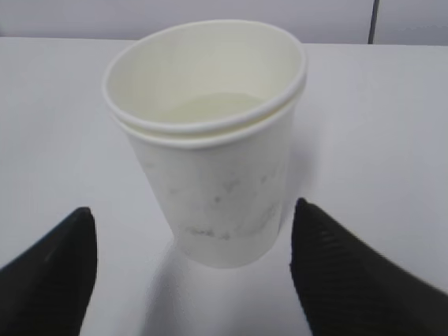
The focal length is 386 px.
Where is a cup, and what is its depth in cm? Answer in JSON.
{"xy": [207, 140], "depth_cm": 11.6}
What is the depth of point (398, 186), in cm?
19.6
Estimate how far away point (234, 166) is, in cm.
12.8
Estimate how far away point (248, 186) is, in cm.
13.8
